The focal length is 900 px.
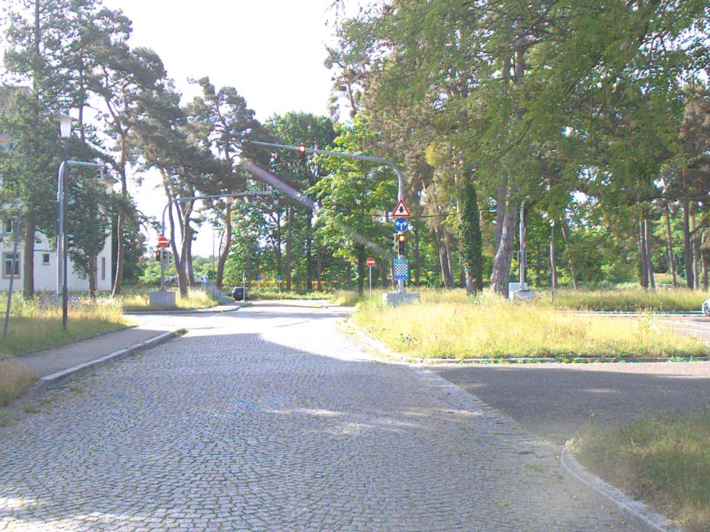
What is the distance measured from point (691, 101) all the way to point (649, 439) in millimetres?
3013

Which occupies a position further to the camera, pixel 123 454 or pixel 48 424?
pixel 48 424

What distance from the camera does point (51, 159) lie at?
51.2 metres

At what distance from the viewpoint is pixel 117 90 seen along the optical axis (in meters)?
55.9

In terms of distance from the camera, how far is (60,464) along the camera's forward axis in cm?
775

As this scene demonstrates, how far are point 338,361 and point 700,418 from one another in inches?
380

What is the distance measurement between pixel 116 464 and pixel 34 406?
4.38 m

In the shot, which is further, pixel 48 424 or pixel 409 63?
pixel 48 424

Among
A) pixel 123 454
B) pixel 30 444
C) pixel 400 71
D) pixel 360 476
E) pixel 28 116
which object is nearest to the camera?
pixel 360 476

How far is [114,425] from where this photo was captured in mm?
9770

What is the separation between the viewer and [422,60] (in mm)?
9399

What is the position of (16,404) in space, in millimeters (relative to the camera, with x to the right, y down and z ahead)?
(-4549, 1774, 11864)

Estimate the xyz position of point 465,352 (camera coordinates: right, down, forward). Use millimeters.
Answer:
(2335, 1742, 19018)

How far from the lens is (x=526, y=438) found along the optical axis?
9445 mm

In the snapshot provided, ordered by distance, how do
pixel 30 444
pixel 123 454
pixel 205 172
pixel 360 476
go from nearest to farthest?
pixel 360 476
pixel 123 454
pixel 30 444
pixel 205 172

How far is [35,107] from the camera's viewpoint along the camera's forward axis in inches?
2058

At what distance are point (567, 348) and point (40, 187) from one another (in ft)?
126

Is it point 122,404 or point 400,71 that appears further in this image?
point 122,404

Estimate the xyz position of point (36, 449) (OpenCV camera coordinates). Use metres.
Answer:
(-3.07, 1.69, 8.53)

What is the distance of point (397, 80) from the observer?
9.50 metres

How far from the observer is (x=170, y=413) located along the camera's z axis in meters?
10.6

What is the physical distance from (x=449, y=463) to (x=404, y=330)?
1452 centimetres

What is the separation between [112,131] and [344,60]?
45627 millimetres
